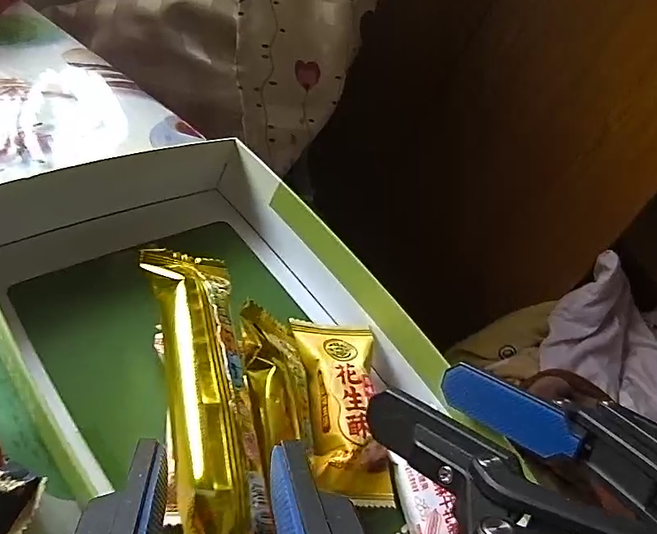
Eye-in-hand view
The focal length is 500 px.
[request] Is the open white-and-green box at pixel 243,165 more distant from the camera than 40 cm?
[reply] No
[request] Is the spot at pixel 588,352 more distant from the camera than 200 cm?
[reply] No
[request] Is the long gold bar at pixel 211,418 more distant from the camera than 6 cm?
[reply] Yes
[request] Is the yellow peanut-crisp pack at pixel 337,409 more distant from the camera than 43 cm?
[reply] No
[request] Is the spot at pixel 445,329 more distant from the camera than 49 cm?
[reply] Yes
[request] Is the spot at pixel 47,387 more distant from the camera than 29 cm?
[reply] No
